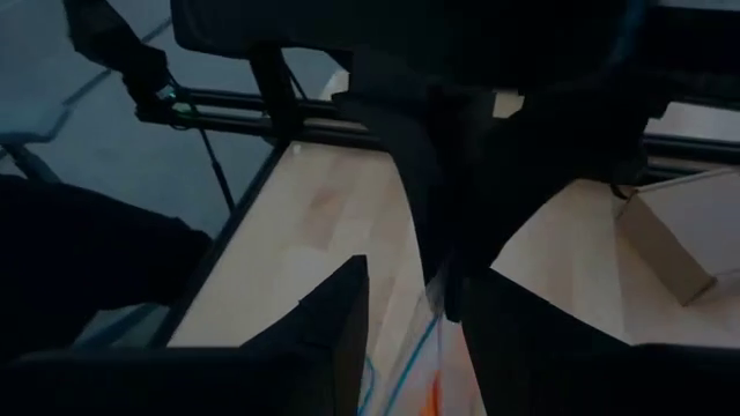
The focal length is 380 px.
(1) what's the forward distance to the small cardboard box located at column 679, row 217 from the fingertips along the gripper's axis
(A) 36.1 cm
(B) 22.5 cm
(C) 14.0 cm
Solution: B
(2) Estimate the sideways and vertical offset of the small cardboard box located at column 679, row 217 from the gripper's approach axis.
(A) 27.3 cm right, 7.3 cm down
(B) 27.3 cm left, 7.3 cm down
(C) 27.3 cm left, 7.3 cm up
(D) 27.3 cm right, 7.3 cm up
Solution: A
